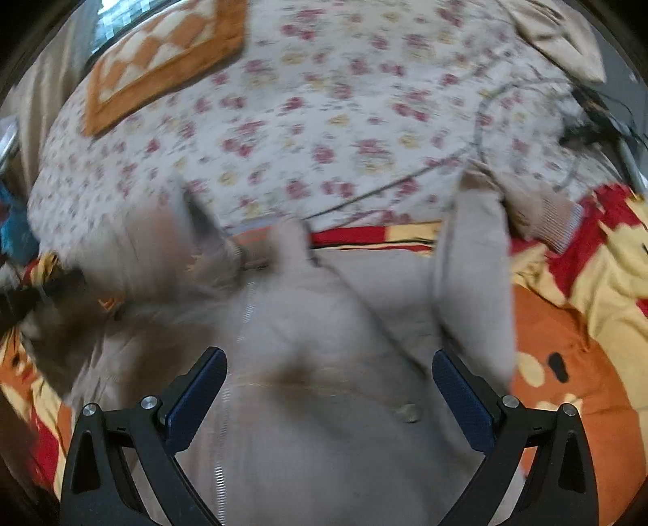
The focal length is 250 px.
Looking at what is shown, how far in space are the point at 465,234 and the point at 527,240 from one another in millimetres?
114

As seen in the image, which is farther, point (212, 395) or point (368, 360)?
point (368, 360)

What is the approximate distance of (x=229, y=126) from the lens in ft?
1.002

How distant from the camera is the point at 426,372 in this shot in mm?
175

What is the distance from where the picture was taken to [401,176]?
0.305 m

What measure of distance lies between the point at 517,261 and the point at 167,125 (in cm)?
55.1

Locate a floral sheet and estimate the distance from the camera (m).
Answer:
(324, 121), 0.299 m

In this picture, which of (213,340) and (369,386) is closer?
(369,386)

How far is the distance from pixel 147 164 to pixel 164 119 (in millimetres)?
84

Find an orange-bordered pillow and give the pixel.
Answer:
(162, 61)

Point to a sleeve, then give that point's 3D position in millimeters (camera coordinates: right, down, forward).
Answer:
(474,283), at (113, 5, 170)

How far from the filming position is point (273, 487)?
0.123 meters

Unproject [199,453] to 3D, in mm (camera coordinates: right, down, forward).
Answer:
(-101, 138, 139)

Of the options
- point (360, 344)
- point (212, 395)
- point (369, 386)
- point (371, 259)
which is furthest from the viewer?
point (371, 259)

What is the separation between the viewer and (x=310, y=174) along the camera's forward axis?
31.1 cm

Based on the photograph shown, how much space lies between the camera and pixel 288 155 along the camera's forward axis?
30.6 centimetres

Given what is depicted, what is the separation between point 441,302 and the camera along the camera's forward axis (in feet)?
0.626

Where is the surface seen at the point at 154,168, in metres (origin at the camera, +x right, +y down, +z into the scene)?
(-0.293, -0.183, 0.314)

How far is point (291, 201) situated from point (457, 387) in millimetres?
297

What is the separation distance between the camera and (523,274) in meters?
0.231
